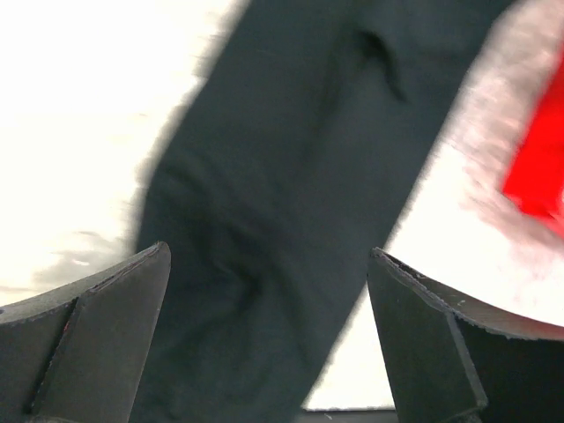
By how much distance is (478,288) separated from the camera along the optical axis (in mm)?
457

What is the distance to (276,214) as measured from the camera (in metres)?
0.30

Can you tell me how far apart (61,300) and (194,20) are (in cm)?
22.4

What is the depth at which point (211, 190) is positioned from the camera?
272 millimetres

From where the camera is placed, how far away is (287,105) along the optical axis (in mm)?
283

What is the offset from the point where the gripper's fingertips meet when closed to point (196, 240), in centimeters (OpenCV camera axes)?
(-6.0, 0.3, 12.4)

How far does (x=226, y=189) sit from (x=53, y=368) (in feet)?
0.69

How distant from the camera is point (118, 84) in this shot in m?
0.23

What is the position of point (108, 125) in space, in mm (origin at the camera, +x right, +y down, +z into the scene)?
(-117, -60, 232)

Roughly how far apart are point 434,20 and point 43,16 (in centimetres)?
32.7

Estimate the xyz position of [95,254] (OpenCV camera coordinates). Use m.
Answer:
(-0.132, 0.029, 0.244)

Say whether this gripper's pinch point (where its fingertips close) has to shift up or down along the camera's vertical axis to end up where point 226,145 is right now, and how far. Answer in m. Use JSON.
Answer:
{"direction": "up", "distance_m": 0.071}

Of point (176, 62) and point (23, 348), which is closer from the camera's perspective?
point (23, 348)

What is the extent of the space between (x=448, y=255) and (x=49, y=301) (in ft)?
1.38

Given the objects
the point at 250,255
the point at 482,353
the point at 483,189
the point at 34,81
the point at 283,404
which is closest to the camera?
the point at 482,353

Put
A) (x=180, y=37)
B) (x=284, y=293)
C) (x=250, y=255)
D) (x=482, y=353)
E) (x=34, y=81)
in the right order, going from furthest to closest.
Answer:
(x=284, y=293) → (x=250, y=255) → (x=180, y=37) → (x=34, y=81) → (x=482, y=353)

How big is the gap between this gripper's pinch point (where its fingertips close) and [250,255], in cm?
15.0

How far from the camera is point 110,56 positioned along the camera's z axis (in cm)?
22.5

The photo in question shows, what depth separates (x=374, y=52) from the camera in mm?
309

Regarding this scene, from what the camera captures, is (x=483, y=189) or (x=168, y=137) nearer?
(x=168, y=137)

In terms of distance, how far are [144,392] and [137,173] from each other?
17.7 cm

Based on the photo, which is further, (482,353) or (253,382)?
(253,382)

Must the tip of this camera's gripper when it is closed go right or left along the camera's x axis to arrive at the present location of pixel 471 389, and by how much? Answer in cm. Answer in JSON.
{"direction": "right", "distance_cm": 4.3}

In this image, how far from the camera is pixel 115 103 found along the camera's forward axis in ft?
0.76

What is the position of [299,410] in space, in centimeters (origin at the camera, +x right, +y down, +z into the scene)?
(1.9, 20.6, 35.9)

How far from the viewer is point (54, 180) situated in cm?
22.5

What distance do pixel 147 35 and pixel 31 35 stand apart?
67mm
